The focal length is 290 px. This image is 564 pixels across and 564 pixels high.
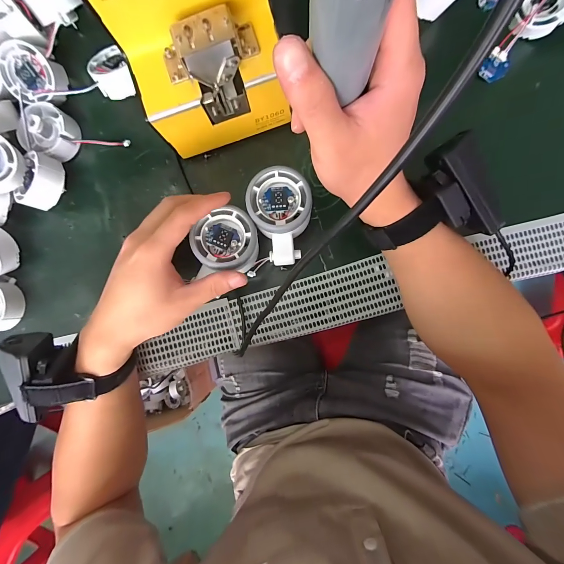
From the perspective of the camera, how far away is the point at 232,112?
0.842 ft

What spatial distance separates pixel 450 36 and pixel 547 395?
37.4 cm

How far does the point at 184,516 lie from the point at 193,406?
57.4 cm

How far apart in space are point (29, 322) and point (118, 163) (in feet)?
0.67

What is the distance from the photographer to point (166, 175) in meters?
0.31

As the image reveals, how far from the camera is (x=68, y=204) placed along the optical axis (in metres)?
0.32

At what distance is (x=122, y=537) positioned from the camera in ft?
0.82

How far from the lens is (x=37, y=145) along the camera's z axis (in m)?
0.30

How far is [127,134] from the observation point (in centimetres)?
30.6

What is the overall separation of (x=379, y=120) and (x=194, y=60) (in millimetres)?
156

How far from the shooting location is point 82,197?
319 millimetres

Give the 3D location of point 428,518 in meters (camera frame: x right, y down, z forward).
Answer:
(0.124, 0.200, 0.243)

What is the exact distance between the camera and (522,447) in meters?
0.24

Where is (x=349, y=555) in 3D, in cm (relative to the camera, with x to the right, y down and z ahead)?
(5.4, 21.9, 23.0)

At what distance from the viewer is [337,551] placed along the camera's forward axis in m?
0.23

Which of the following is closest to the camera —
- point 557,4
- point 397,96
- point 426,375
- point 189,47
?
point 397,96

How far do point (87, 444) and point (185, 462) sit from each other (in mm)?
942

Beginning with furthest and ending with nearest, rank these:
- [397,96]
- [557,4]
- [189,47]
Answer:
[557,4], [189,47], [397,96]

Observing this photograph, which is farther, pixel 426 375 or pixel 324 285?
pixel 426 375

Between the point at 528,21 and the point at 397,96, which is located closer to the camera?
the point at 397,96

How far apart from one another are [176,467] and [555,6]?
1.36 m

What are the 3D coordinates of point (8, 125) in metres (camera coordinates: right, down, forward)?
(-0.283, -0.162, 0.297)

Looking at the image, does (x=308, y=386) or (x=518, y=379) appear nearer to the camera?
(x=518, y=379)
